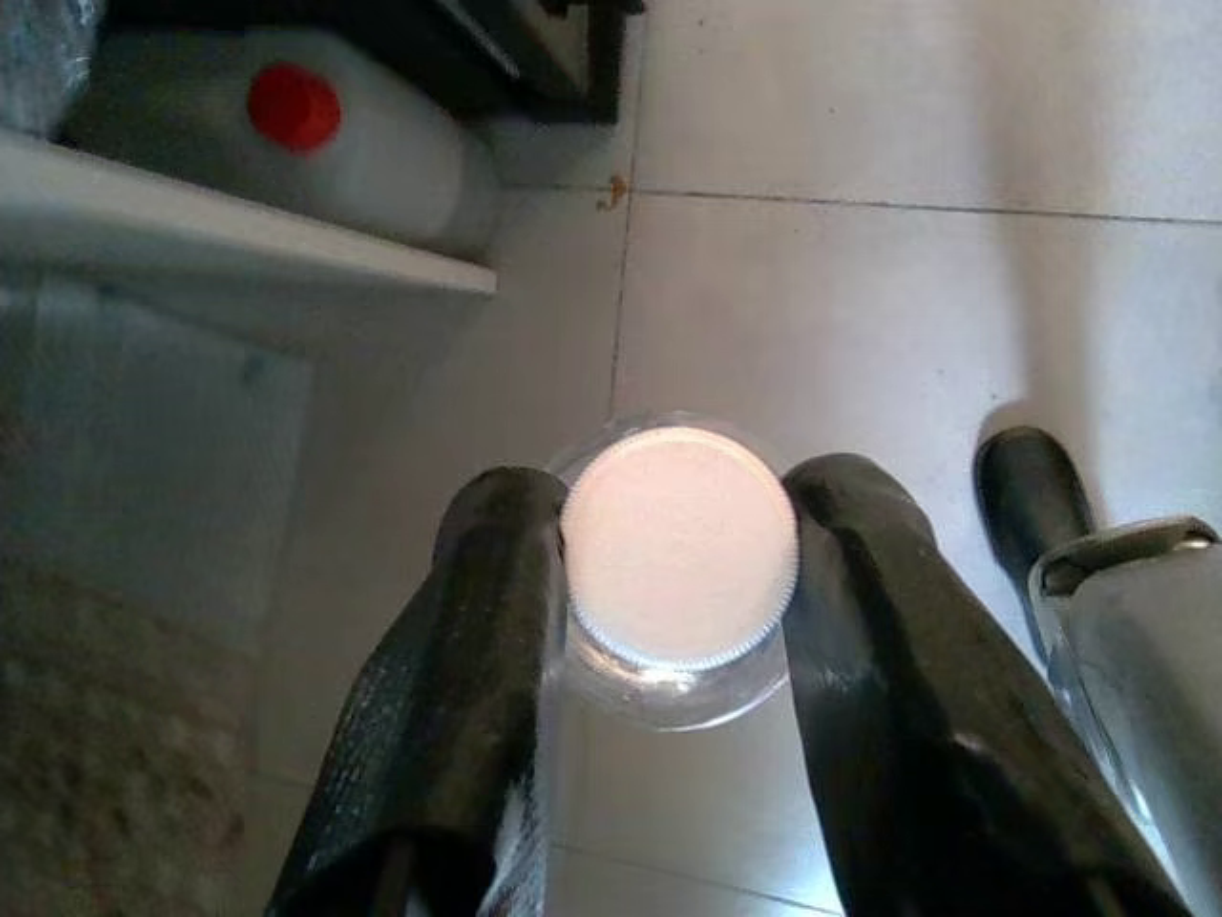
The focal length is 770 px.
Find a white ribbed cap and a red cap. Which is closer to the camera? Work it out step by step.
White ribbed cap: at (678, 545), depth: about 9.0 cm
Red cap: at (289, 125), depth: about 43.5 cm
Comparison: 9.0 < 43.5
Closer to the camera: white ribbed cap
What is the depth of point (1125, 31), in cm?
52.3
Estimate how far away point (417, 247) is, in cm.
54.7
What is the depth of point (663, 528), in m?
0.091
